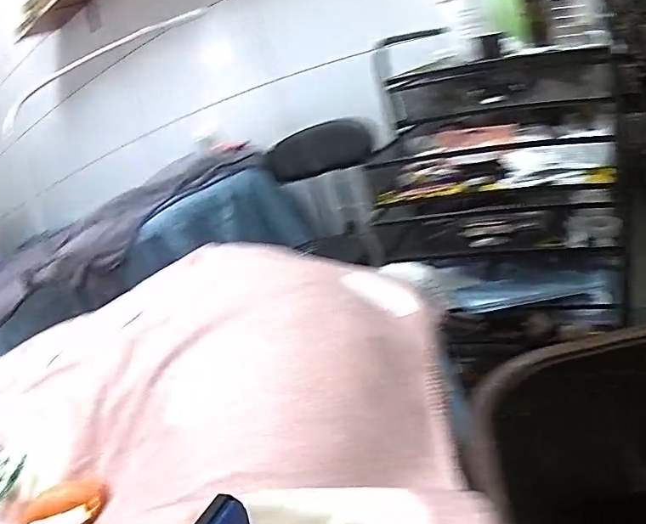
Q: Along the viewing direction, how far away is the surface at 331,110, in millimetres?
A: 1402 millimetres.
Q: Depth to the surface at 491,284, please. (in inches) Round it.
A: 29 inches.
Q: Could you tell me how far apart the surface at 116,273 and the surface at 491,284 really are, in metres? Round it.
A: 0.74 metres.
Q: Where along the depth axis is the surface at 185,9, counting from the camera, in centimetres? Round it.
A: 147 centimetres.
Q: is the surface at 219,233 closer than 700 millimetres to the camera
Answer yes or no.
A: No.
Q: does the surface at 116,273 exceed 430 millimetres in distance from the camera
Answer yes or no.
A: Yes.
